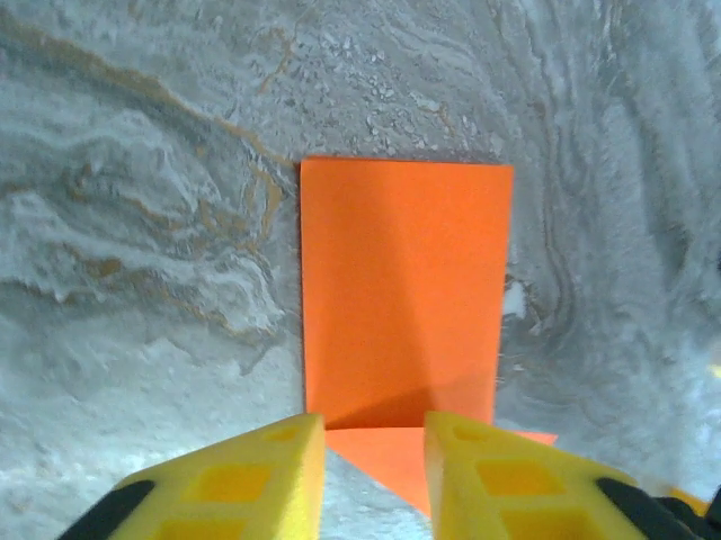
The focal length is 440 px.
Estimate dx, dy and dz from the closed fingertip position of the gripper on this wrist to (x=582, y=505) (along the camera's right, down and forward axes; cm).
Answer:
(2.7, -0.5, -3.7)

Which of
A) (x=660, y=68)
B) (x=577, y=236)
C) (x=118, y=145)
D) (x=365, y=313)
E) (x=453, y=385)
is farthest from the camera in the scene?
(x=660, y=68)

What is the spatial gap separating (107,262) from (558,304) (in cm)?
21.4

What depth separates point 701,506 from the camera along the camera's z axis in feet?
1.235

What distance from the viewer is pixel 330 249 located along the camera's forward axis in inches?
5.93

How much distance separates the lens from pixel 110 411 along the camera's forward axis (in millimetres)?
120

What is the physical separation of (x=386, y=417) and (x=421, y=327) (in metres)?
0.039

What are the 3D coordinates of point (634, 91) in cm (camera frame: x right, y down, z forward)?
(15.3, -10.2, 24.9)

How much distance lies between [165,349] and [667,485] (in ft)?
1.488

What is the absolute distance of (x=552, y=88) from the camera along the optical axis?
0.207m

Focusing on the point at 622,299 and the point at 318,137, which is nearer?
the point at 318,137

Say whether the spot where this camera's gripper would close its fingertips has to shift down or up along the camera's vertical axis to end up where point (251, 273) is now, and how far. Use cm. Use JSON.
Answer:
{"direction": "up", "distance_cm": 3.4}

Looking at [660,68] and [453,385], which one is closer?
[453,385]

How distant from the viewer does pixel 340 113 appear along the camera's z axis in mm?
145

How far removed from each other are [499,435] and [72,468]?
0.112 meters

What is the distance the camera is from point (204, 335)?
0.431 feet

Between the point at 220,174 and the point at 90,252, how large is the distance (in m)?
0.039

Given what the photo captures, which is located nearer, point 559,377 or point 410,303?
point 410,303

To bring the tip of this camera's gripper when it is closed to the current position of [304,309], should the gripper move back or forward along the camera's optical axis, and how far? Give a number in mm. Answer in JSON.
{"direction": "forward", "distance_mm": 56}

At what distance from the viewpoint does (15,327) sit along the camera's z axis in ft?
0.343

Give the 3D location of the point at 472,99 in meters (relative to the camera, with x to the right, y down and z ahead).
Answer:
(0.043, -0.069, 0.178)

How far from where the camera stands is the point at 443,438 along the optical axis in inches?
2.99

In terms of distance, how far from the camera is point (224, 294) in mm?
133

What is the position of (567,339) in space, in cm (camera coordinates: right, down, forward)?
(11.5, 3.9, 25.1)

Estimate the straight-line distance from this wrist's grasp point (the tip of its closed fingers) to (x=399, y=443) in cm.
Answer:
9.8

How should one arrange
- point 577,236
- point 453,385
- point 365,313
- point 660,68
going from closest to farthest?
point 365,313, point 453,385, point 577,236, point 660,68

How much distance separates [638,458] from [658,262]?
15.8 cm
